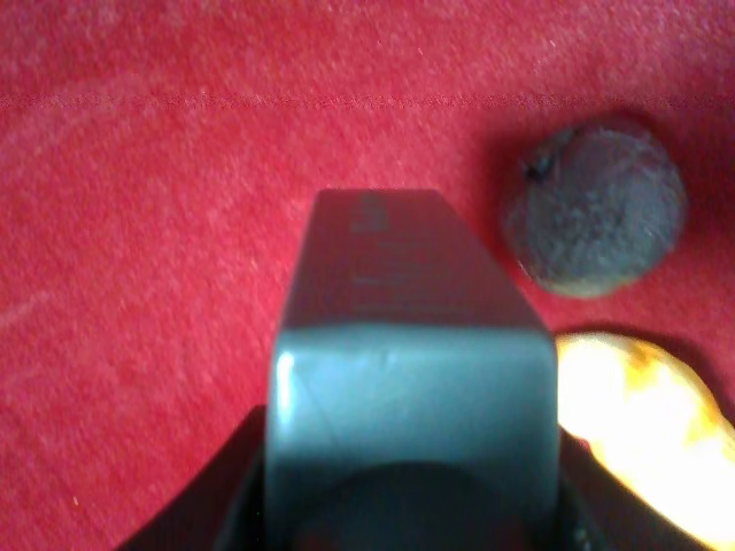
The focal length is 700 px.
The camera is 10.7 inches above the table.
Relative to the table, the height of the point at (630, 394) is 1.3 inches.
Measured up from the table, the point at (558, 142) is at 1.7 inches.
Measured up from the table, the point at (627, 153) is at 1.9 inches.
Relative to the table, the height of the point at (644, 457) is 1.6 inches.
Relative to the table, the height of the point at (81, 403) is 0.0 inches.
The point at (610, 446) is 1.3 inches above the table.
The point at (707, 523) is 1.9 inches above the table.
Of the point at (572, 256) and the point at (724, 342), the point at (572, 256) is higher.
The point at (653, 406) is 1.4 inches above the table.
